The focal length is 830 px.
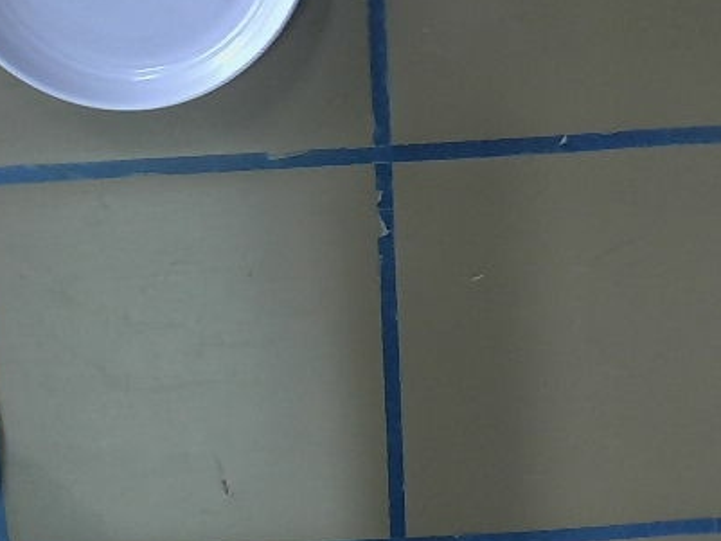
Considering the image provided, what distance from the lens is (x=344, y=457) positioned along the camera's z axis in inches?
19.77

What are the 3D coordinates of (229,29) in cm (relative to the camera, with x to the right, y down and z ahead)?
(-7.0, -12.9, 44.4)

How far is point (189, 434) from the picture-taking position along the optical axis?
49.1cm

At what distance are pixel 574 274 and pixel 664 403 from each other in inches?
3.89

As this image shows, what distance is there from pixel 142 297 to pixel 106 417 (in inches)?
3.03

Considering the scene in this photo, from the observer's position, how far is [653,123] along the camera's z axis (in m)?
0.482

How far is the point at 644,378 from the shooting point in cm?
50.9

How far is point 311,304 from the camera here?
1.588ft

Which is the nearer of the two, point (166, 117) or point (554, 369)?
point (166, 117)

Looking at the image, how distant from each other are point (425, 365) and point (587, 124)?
0.165 m

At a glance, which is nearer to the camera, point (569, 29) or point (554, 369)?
point (569, 29)

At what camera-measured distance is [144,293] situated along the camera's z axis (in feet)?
1.555

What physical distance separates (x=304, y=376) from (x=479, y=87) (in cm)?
19.3

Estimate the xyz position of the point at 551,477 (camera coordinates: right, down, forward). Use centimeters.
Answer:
(11.5, 12.6, 51.6)

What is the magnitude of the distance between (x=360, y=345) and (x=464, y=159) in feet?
0.404

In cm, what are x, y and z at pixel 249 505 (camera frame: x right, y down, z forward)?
(-6.8, 14.3, 50.2)

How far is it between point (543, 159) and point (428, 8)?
106 mm

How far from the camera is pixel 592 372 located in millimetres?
506

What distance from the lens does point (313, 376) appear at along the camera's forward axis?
0.492m

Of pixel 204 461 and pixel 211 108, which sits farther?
pixel 204 461

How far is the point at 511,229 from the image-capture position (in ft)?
1.597
